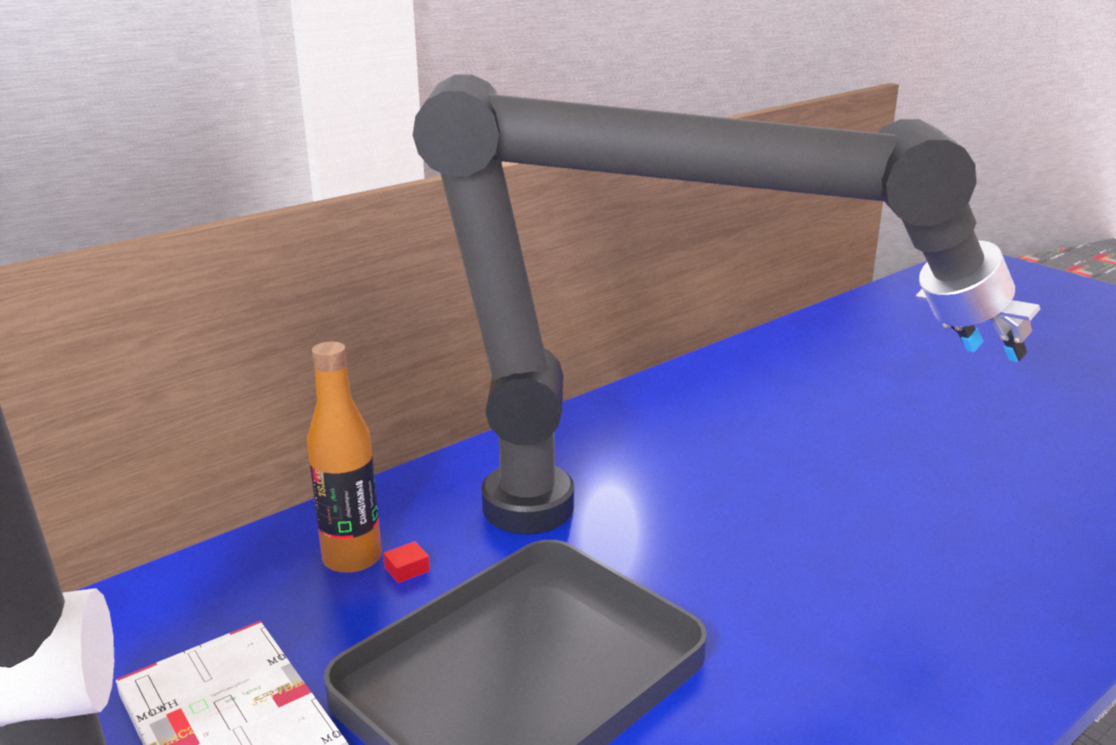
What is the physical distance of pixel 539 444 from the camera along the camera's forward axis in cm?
104.9

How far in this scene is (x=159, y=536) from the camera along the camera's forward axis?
4.106 feet

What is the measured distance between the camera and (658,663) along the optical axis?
35.10 inches

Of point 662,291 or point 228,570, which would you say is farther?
point 662,291

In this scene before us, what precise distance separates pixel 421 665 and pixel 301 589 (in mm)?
171

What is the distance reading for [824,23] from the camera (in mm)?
3551

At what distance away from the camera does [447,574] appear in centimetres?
101.2

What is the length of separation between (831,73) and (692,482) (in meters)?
2.875

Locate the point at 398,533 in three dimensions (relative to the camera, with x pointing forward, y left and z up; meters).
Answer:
(1.076, 0.168, -0.169)

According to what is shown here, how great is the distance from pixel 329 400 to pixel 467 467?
282 millimetres

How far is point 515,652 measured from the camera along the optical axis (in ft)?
2.972

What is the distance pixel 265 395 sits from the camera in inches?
50.37

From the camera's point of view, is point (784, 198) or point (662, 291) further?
point (784, 198)

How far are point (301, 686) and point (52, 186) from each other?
2320 mm

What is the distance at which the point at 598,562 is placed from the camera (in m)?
0.985

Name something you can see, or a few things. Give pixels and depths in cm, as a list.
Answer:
- tray (520,658): 89.9 cm

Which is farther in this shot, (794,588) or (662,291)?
(662,291)

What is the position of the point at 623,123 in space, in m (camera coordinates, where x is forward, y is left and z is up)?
(0.897, -0.058, 0.219)
